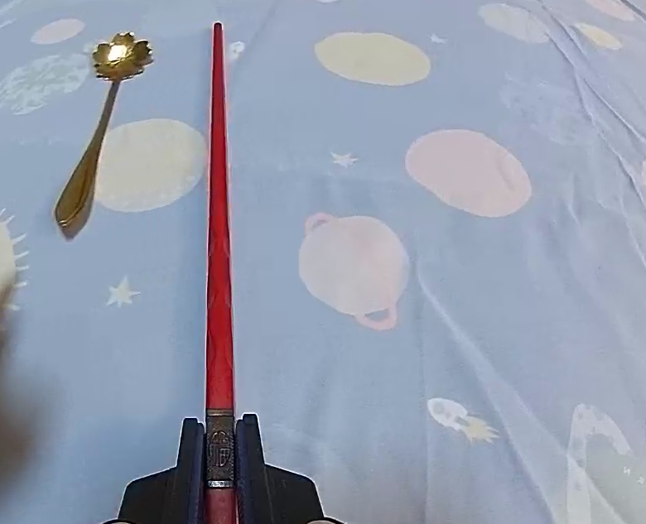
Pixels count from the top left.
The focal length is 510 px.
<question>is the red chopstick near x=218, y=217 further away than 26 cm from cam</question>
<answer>nope</answer>
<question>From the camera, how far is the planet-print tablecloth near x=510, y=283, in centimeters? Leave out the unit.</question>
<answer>15.7</answer>
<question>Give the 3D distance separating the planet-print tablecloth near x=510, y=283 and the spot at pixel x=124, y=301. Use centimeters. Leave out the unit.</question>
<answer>11.9</answer>
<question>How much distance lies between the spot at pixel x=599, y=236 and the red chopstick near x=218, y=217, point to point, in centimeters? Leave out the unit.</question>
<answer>13.8</answer>
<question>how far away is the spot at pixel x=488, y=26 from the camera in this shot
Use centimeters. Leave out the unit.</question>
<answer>26.4</answer>
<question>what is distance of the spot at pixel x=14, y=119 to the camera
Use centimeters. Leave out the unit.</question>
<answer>19.4</answer>
